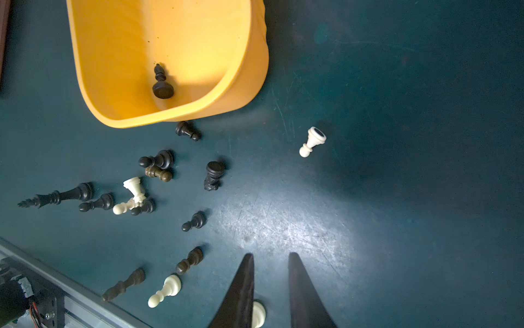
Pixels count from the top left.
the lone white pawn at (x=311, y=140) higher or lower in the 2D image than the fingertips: Higher.
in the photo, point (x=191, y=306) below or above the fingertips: Below.
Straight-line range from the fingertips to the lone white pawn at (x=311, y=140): 4 in.
